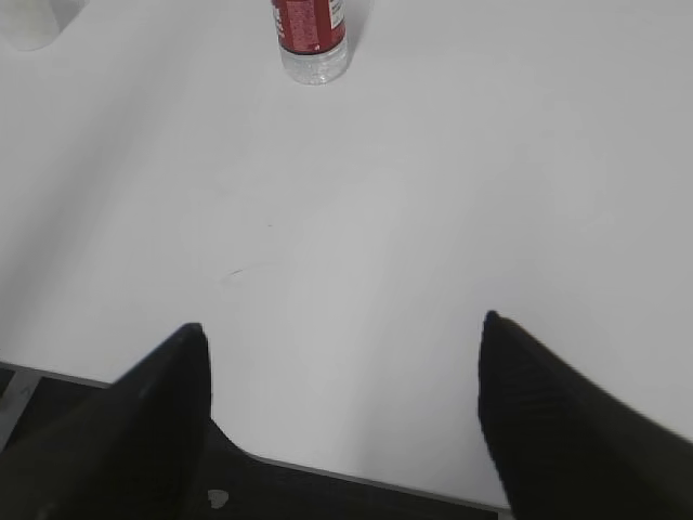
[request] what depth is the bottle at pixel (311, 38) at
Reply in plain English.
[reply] Close to 0.422 m.
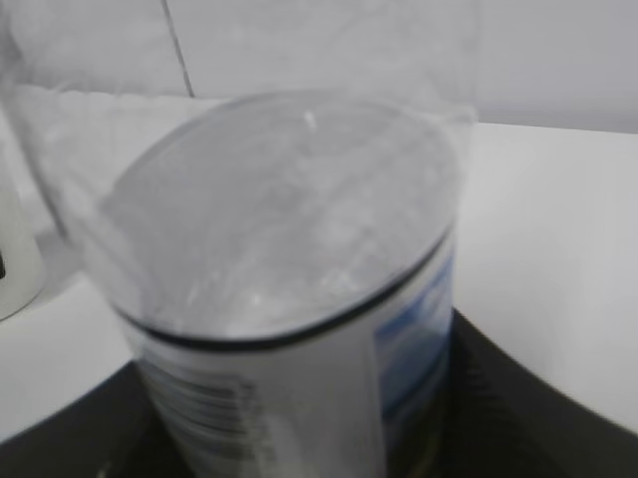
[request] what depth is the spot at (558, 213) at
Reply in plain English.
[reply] Close to 0.259 m.
